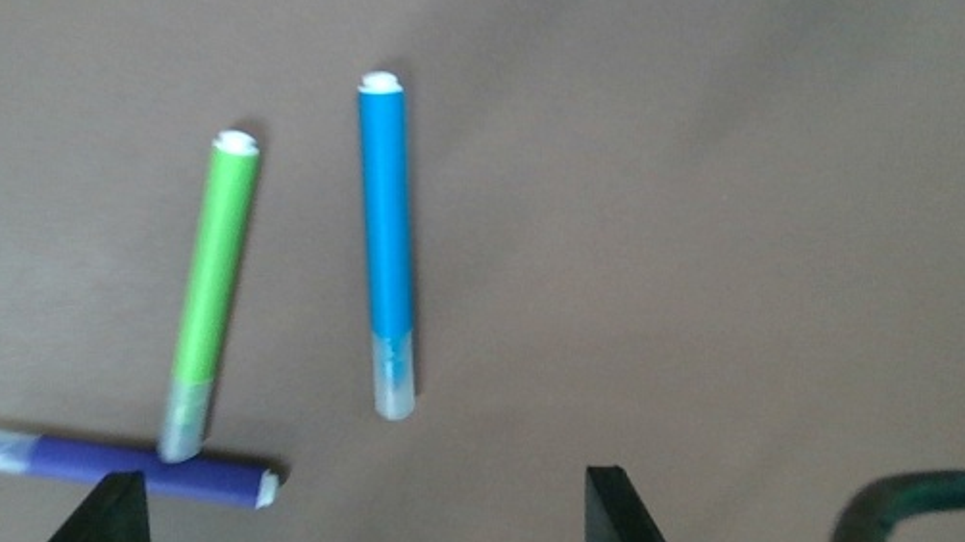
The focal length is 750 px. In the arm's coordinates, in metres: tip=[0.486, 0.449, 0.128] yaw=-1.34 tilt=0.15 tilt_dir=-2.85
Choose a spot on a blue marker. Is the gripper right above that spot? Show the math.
Blue marker: at (389, 243)
Going straight down, the gripper lands at: (380, 290)
Error right in the image ≈ 0.003 m
Error up in the image ≈ 0.018 m
Image right, in the arm's axes = (cos(yaw), sin(yaw)) = (cos(-1.34), sin(-1.34)) = (0.229, -0.973)
Image up, in the arm's axes = (-sin(yaw), cos(yaw)) = (0.973, 0.229)
Move = error right × image right + error up × image up = 0.003 × (0.229, -0.973) + 0.018 × (0.973, 0.229) = (0.018, 0.001) m
Goal = tip + move = (0.486, 0.449) + (0.018, 0.001) = (0.504, 0.450) m
Distance to move = √(0.018² + 0.001²) = 0.018 m
Lined up (within 0.02 m)? 0.018 < 0.02, so yes
